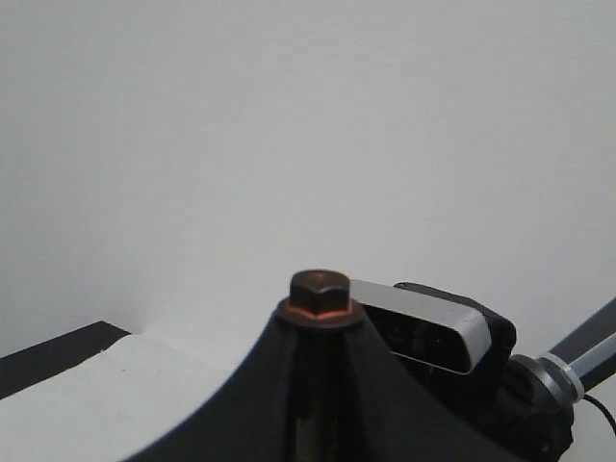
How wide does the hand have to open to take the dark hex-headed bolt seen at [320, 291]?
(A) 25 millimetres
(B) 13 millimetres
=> B
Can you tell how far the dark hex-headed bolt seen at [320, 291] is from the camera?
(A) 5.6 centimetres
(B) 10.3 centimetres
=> B
